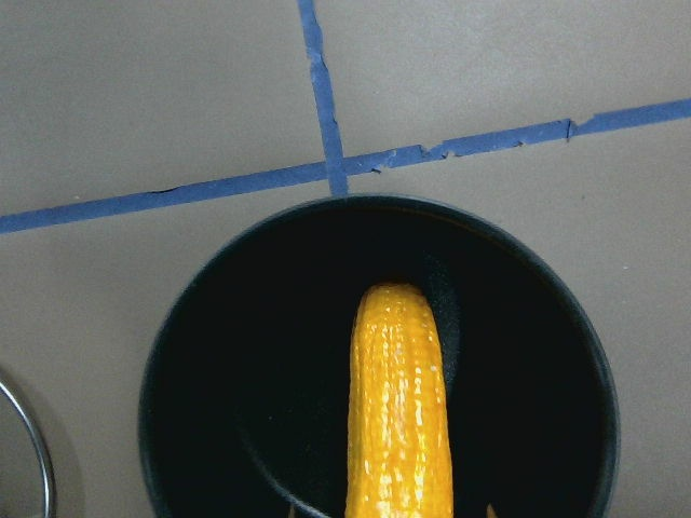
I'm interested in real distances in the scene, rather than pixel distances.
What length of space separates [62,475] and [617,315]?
312 millimetres

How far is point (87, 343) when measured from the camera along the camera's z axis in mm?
276

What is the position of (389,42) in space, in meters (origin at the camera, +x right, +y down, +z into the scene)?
(0.023, -0.115, 0.267)

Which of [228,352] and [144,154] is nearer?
[228,352]

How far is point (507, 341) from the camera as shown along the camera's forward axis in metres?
0.24

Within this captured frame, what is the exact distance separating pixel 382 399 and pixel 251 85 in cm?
18.0

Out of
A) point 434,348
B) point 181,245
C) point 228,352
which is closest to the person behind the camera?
point 434,348

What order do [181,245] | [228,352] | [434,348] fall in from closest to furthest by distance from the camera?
[434,348] → [228,352] → [181,245]

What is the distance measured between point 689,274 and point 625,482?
0.11 m

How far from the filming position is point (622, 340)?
0.844 ft

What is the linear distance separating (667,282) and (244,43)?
257 mm

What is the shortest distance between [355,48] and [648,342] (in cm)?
21.8

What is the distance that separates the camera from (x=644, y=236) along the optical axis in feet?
0.84

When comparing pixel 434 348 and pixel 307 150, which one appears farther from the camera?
pixel 307 150

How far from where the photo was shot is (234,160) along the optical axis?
272 mm

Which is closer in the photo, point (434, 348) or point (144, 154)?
point (434, 348)

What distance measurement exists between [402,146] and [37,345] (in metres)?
0.23

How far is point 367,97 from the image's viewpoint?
26.7cm

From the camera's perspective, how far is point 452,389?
25.3 cm

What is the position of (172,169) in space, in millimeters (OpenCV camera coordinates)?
(-95, -48, 274)

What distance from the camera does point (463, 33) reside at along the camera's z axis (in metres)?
0.26

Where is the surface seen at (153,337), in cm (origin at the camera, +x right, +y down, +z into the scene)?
(-10.6, 4.4, 27.4)

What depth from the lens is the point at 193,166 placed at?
0.27 meters
